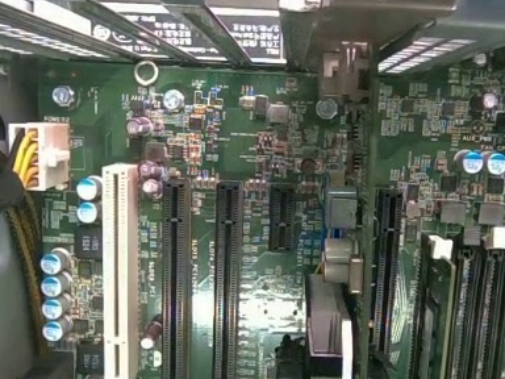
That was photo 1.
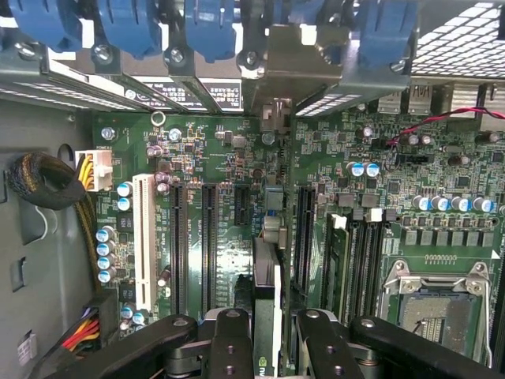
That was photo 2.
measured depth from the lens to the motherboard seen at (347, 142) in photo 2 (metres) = 0.197
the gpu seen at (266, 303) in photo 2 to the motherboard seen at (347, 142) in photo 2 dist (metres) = 0.115
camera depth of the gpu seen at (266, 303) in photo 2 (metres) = 0.133
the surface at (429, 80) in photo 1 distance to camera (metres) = 0.192
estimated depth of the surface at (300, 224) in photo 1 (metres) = 0.204
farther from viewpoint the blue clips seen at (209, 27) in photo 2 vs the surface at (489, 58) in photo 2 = surface at (489, 58) in photo 2
